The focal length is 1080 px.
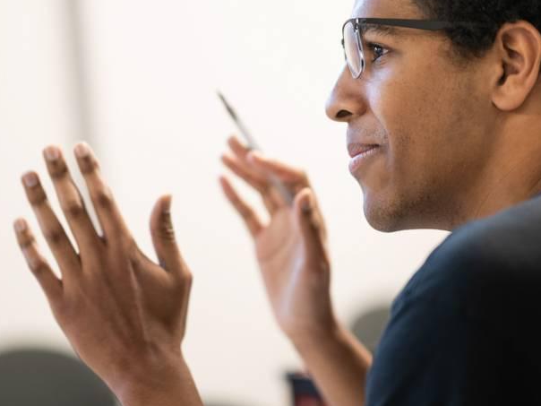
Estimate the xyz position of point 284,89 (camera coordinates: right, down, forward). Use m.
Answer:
(0.04, -0.35, 3.39)

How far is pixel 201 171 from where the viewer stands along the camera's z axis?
3811 millimetres

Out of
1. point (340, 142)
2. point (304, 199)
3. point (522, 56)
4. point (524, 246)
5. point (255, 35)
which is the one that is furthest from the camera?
point (255, 35)

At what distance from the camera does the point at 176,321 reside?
126 centimetres

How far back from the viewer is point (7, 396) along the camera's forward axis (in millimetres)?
3222

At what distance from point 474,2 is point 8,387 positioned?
7.81ft

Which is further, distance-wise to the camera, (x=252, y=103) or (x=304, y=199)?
(x=252, y=103)

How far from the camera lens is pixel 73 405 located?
3.24 meters

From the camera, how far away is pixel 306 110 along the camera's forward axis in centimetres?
327

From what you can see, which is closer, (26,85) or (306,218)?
(306,218)

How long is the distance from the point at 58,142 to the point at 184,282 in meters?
2.51

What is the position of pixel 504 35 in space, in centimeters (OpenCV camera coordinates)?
(26, -19, 122)

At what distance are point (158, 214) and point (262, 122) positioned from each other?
224 cm

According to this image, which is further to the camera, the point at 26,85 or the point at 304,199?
the point at 26,85

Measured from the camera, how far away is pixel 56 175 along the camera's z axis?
1204 mm

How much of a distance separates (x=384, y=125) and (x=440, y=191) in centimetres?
10

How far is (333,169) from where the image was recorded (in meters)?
3.14

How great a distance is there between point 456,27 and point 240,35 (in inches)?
93.9

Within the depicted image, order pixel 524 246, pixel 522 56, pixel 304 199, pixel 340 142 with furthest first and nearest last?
1. pixel 340 142
2. pixel 304 199
3. pixel 522 56
4. pixel 524 246

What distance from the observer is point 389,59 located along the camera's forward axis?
128cm

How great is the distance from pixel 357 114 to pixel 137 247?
321mm

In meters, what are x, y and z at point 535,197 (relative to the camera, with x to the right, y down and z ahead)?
(0.25, -0.01, 1.04)

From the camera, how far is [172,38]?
3734mm
